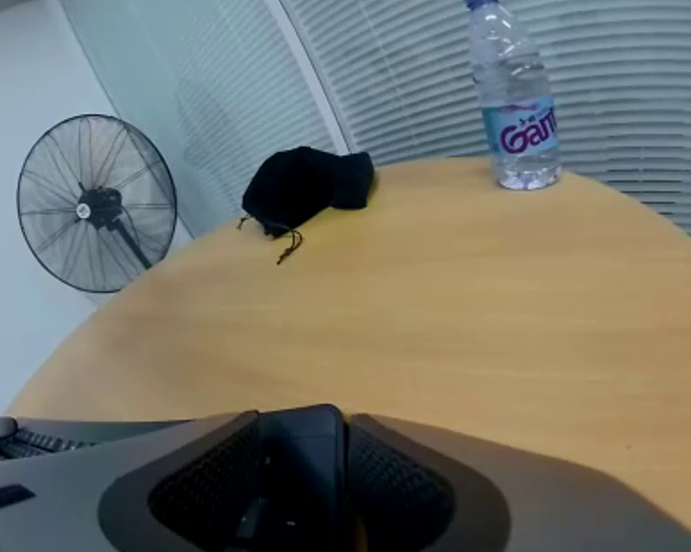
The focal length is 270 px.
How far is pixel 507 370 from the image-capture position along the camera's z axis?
117mm

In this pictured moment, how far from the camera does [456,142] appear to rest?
1.674 ft

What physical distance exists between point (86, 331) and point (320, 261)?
577 millimetres

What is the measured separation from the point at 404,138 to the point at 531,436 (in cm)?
59.8

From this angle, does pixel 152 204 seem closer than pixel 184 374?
No

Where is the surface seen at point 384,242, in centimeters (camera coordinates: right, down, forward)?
(3.8, -3.2, 25.6)

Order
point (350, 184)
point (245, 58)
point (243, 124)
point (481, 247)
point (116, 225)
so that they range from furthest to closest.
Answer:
point (116, 225) > point (243, 124) > point (245, 58) > point (350, 184) > point (481, 247)

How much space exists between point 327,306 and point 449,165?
0.944 ft

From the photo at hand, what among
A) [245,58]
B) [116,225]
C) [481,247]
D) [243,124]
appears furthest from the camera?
[116,225]

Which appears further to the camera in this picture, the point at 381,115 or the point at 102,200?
the point at 102,200

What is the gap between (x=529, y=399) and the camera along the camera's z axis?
0.335ft

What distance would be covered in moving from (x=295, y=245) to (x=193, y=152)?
85.9 centimetres

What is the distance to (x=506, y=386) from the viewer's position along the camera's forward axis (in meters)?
0.111

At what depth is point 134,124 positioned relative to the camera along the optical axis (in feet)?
2.945

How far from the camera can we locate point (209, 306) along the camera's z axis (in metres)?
0.285

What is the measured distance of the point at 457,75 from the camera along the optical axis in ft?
1.398

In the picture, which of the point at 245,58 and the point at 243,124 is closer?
the point at 245,58

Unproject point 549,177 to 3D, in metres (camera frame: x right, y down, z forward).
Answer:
(0.196, -0.092, 0.222)

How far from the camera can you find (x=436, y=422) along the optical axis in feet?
0.365

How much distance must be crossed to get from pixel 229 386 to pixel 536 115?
340 millimetres

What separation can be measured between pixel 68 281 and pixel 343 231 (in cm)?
125.4

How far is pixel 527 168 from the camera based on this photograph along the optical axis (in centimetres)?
22.5

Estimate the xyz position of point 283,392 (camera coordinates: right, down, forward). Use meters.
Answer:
(-0.038, 0.072, 0.156)
